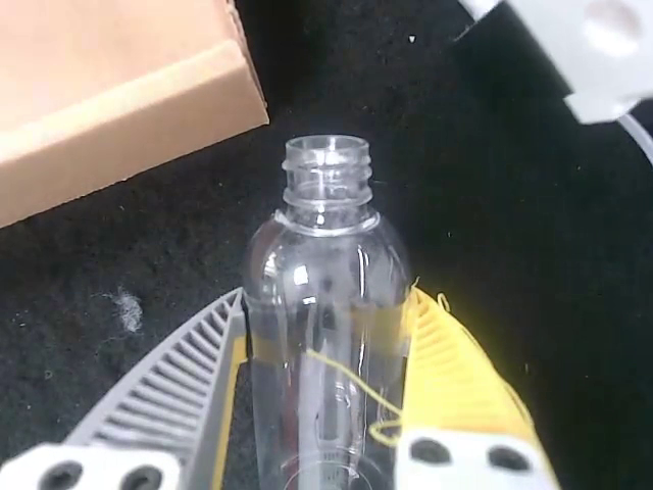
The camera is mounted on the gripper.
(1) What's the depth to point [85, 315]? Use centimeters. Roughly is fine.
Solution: ~16 cm
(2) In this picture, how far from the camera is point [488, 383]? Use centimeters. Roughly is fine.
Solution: ~9 cm
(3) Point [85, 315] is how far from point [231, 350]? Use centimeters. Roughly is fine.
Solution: ~8 cm
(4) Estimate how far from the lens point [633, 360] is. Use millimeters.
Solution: ~154 mm
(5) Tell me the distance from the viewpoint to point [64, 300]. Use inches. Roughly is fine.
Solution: ~6 in
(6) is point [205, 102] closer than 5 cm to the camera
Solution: No
